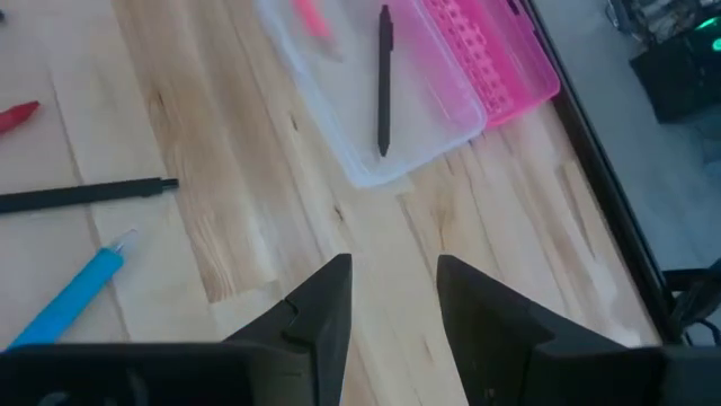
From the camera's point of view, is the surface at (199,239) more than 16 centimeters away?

Yes

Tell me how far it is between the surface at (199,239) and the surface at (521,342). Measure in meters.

The actual distance between the surface at (199,239) and the surface at (521,342) is close to 0.211 meters.

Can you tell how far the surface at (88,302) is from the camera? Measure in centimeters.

The distance from the camera to the surface at (88,302) is 19.2 centimeters.

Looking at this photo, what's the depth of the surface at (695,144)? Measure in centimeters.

The surface at (695,144) lies at roughly 230.8 centimeters from the camera.

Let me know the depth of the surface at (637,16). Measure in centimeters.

The range from the camera to the surface at (637,16) is 237.0 centimeters.

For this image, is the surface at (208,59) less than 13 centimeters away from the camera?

No

